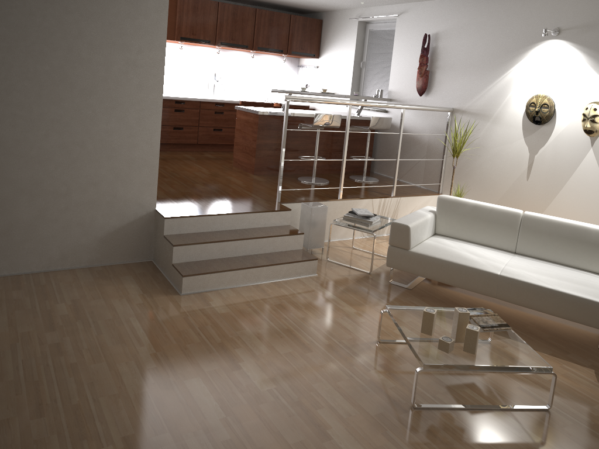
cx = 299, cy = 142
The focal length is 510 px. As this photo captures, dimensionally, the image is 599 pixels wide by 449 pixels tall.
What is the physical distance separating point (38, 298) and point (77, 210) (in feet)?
2.43

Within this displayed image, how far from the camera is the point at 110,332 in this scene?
3.17m

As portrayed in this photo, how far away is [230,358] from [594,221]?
3575 millimetres

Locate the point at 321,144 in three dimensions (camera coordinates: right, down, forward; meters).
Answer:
(0.29, 0.03, 6.74)

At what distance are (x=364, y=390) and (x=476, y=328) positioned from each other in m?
0.71

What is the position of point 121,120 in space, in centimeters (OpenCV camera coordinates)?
(-143, -18, 410)

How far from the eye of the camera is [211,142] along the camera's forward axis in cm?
774

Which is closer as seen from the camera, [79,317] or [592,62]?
[79,317]

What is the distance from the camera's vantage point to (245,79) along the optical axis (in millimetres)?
8567

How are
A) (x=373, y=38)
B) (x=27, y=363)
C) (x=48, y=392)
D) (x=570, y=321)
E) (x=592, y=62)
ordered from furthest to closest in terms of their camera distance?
1. (x=373, y=38)
2. (x=592, y=62)
3. (x=570, y=321)
4. (x=27, y=363)
5. (x=48, y=392)

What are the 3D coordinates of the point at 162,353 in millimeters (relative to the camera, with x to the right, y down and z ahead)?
(-799, 1233, 2995)

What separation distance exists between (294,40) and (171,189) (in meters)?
3.94

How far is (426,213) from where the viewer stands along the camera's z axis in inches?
181

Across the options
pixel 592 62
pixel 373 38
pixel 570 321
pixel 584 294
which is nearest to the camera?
pixel 584 294

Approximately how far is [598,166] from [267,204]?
307cm

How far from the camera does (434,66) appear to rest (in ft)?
20.9

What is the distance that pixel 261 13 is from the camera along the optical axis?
784cm

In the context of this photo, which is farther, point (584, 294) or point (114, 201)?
point (114, 201)

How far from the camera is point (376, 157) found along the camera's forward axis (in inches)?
286

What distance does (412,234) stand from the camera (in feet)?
13.7

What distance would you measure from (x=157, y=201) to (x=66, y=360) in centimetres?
191

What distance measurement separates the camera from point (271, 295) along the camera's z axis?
393cm

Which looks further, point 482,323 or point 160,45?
point 160,45
